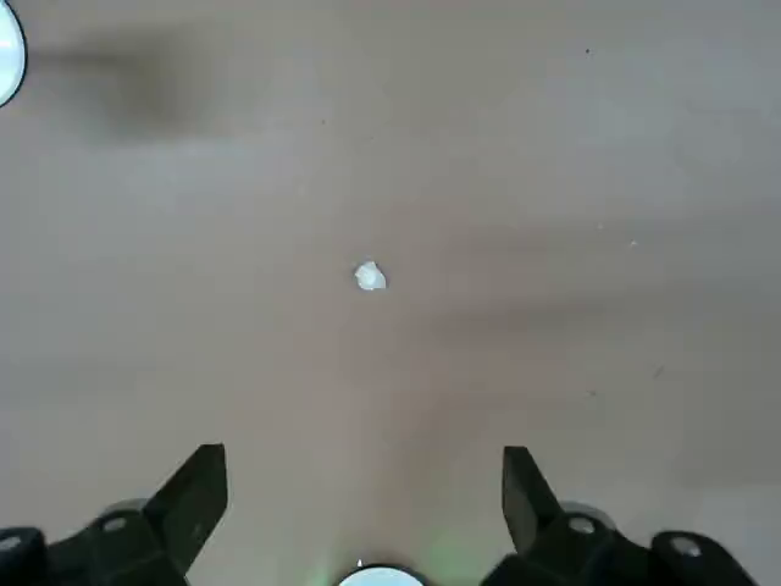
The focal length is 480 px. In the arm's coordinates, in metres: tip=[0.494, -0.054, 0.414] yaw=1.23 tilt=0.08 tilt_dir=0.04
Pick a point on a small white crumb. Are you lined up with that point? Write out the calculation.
Small white crumb: at (371, 276)
Where the gripper would land: (380, 271)
Error right in the picture ~ -0.011 m
Error up in the picture ~ -0.006 m
Picture right, in the arm's axes = (cos(yaw), sin(yaw)) = (cos(1.23), sin(1.23)) = (0.334, 0.942)
Picture up, in the arm's axes = (-sin(yaw), cos(yaw)) = (-0.942, 0.334)
Move = error right * picture right + error up * picture up = -0.011 * (0.334, 0.942) + (-0.006) * (-0.942, 0.334) = (0.002, -0.012) m
Goal = tip + move = (0.494, -0.054) + (0.002, -0.012) = (0.496, -0.066) m
Length of the move = sqrt(0.002**2 + (-0.012)**2) = 0.012 m
Lined up (within 0.02 m)? 0.012 < 0.02, so yes
